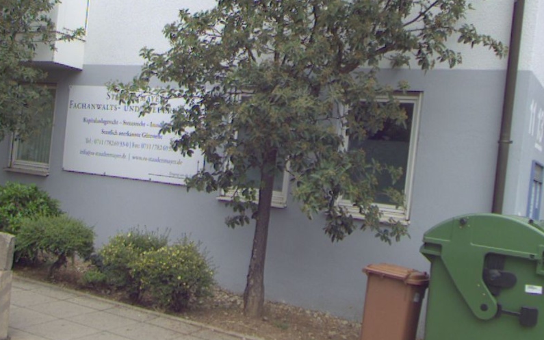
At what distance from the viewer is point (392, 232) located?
6.97 meters

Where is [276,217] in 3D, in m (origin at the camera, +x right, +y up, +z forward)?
(0.04, -0.55, 8.06)

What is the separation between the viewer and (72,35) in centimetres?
942

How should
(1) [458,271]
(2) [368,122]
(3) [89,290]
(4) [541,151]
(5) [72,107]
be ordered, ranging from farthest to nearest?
(5) [72,107] → (4) [541,151] → (3) [89,290] → (2) [368,122] → (1) [458,271]

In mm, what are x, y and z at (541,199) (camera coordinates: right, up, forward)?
(3133, -340, 8069)

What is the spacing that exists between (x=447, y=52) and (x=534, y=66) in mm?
1235

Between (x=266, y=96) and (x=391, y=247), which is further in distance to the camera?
(x=391, y=247)

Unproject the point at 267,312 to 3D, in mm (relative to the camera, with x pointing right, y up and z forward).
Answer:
(-59, -1514, 7400)

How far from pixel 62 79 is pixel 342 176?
5.62m

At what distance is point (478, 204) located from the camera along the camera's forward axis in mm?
7013

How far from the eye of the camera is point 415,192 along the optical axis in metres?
7.29

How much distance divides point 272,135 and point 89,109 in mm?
4334

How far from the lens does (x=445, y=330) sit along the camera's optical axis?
5157mm

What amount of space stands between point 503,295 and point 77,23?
700 centimetres

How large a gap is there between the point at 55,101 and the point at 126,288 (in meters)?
4.19

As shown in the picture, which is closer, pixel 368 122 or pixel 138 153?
pixel 368 122

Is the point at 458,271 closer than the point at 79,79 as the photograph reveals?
Yes

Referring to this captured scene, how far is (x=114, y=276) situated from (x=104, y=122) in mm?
3141

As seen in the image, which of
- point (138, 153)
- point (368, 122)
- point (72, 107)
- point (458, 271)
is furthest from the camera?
point (72, 107)

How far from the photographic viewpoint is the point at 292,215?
26.2 feet

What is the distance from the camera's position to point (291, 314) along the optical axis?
7.36m

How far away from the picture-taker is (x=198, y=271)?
6543 mm

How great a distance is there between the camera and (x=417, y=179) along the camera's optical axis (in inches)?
288
